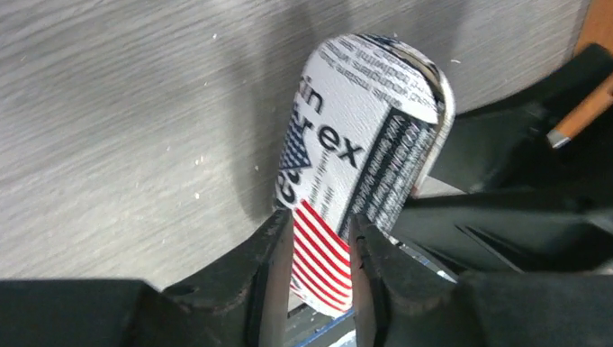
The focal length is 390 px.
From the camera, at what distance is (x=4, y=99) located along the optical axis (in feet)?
0.45

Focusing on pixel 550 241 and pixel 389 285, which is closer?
pixel 389 285

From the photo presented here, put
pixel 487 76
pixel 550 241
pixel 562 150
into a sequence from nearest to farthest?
pixel 550 241 < pixel 562 150 < pixel 487 76

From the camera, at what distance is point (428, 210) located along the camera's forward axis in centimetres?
16.1

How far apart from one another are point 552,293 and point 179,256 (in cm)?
22.1

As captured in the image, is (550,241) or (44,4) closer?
(44,4)

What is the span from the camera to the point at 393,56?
13.8 cm

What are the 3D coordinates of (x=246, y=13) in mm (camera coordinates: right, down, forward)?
(-25, -66, 160)

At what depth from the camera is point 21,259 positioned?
180 mm

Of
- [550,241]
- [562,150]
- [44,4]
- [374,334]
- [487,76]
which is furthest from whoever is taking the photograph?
[487,76]

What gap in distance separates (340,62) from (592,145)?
0.13 metres

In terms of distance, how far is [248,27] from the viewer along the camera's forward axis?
6.47 inches

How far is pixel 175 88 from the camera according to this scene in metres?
0.17

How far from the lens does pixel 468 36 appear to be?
9.27 inches

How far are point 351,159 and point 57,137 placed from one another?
0.12 m

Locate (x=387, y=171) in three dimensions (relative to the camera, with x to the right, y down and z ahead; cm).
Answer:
(3.1, -0.1, 14.6)

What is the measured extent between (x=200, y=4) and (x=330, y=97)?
0.06 m

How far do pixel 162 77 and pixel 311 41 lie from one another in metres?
0.07

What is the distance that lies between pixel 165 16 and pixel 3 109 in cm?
6.5

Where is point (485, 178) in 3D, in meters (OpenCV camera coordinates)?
(0.104, 0.003, 0.220)

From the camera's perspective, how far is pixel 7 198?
16.0 centimetres

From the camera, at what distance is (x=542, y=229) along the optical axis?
0.497ft

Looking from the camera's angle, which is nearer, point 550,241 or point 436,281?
point 436,281
